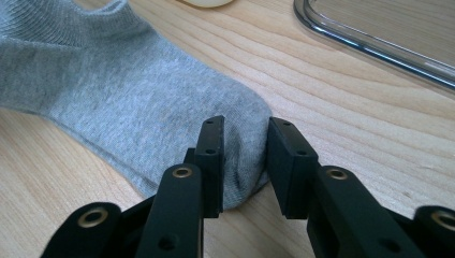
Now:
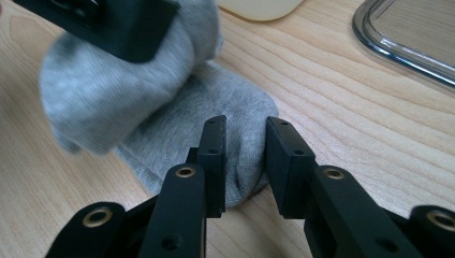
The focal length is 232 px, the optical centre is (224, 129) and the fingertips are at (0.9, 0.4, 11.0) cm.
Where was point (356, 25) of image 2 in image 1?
[297, 8]
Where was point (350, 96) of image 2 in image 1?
[289, 72]
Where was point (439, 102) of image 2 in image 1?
[367, 72]
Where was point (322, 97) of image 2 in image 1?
[265, 75]
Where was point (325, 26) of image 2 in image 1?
[270, 8]
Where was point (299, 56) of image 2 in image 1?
[245, 38]
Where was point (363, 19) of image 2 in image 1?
[303, 2]
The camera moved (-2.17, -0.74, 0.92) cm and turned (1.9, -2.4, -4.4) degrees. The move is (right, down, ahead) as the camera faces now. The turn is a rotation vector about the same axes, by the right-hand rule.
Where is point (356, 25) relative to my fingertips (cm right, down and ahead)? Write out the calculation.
Match in image 1: (297, 8)
Lens distortion: small
Without the rotation = (297, 8) rotated by (-1.9, 2.4, 4.4) degrees = (315, 22)
Shift in x = 315 - 356 = -41 px
Pixels from centre = 315 - 224 = 91 px
Depth = (focal length × move right - pixels from centre × move ahead) / shift = (232 × (-2.17) - 91 × 0.92) / (-41) = (-503.44 - 83.72) / (-41) = -587.16 / (-41) = 14.3 cm
Right of the camera = (x - centre x) × depth / focal length = (356 - 224) × 14.3 / 232 = 8.1 cm
Down from the camera = (y - centre y) × depth / focal length = (25 - 129) × 14.3 / 232 = -6.4 cm
From the fingertips = (right, down, depth) - fingertips = (8.1, -6.4, 14.3) - (0.9, 0.4, 11.0) = (7.2, -6.8, 3.3) cm
If I closed now, would that point be between the fingertips? no
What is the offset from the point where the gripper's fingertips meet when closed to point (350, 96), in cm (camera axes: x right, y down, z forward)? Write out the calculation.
Match in image 1: (289, 72)
Lens distortion: small
Without the rotation = (289, 72) rotated by (-1.9, 2.4, 4.4) degrees = (303, 85)
Shift in x = 303 - 350 = -47 px
Pixels from centre = 303 - 224 = 79 px
Depth = (focal length × move right - pixels from centre × move ahead) / shift = (232 × (-2.17) - 79 × 0.92) / (-47) = (-503.44 - 72.68) / (-47) = -576.12 / (-47) = 12.3 cm
Right of the camera = (x - centre x) × depth / focal length = (350 - 224) × 12.3 / 232 = 6.7 cm
Down from the camera = (y - centre y) × depth / focal length = (96 - 129) × 12.3 / 232 = -1.7 cm
From the fingertips = (right, down, depth) - fingertips = (6.7, -1.7, 12.3) - (0.9, 0.4, 11.0) = (5.8, -2.1, 1.3) cm
If I closed now, would that point be between the fingertips? no
